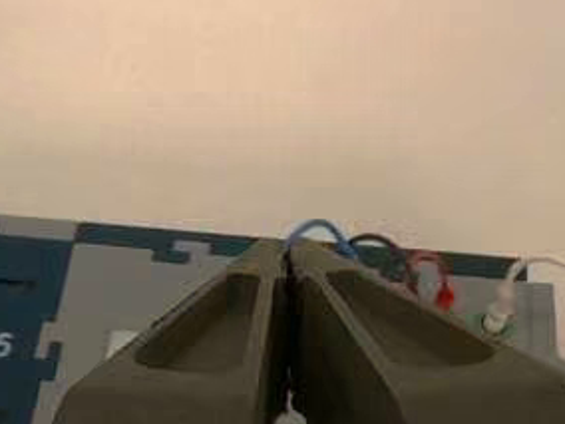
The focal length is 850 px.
Point (x=62, y=333) sits 0.361m from the camera.
Point (x=178, y=10) lies at roughly 0.546m from the camera.
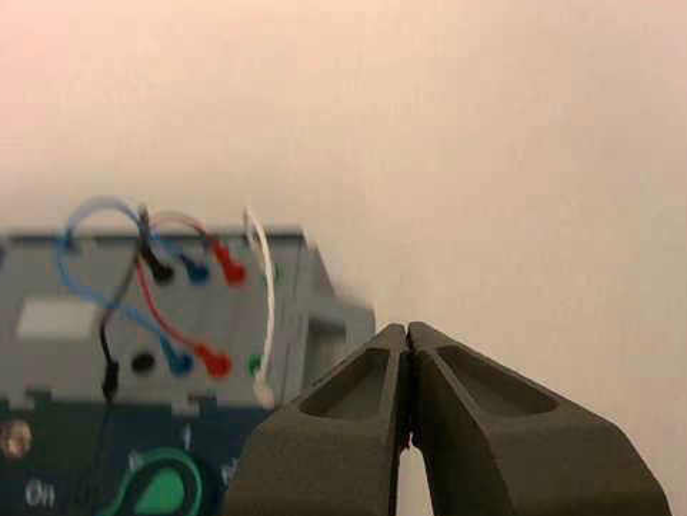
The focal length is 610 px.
Point (x=492, y=95) sits 0.520m from the camera.
Point (x=17, y=15) lies at roughly 0.667m from the camera.
